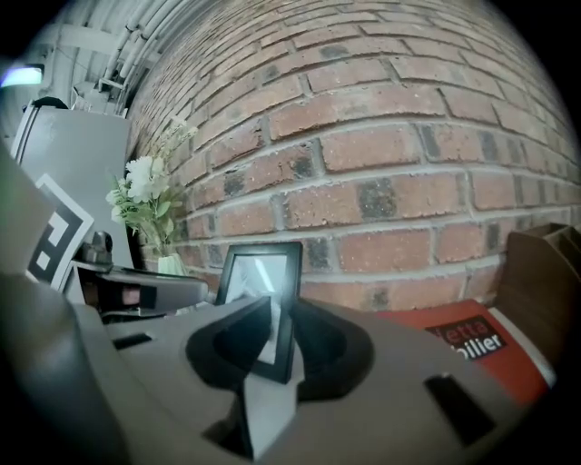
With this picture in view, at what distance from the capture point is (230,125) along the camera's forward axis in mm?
182

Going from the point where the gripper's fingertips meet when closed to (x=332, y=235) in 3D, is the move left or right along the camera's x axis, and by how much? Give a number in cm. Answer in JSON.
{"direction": "right", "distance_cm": 6.2}

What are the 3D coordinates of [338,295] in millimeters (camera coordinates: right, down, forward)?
(68, 80, 158)

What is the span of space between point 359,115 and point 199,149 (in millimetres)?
272

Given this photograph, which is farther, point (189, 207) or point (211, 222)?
point (189, 207)

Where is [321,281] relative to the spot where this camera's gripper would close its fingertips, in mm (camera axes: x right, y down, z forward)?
(54, 10, 57)

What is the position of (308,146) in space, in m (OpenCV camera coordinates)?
(0.028, -0.101, 0.145)

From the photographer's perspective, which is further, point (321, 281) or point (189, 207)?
point (189, 207)

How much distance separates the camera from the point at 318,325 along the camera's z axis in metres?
0.08

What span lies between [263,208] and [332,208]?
3.48 inches

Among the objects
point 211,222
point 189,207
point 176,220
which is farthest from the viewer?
point 176,220

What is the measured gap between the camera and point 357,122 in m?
0.12

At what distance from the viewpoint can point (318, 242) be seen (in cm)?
15.9

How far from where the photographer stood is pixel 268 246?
16.4 centimetres

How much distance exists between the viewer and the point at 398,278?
12.6 cm

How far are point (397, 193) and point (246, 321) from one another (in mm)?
175

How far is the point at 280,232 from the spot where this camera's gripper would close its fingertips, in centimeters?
8.8

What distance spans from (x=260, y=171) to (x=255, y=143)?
0.04m

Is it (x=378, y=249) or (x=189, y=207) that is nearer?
(x=378, y=249)

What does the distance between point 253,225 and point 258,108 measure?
176 millimetres

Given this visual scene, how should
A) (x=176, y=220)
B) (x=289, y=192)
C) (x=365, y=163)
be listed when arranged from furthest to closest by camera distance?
(x=176, y=220), (x=289, y=192), (x=365, y=163)

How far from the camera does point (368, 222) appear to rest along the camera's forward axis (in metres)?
0.13

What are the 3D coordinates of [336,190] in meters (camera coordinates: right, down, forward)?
(0.057, -0.046, 0.141)

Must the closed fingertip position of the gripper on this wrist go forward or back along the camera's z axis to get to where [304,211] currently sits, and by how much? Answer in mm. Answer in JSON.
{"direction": "forward", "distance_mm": 53}

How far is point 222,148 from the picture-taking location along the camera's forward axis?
19.3 cm

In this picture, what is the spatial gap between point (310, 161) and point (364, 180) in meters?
0.06

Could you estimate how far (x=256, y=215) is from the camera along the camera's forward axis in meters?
0.19
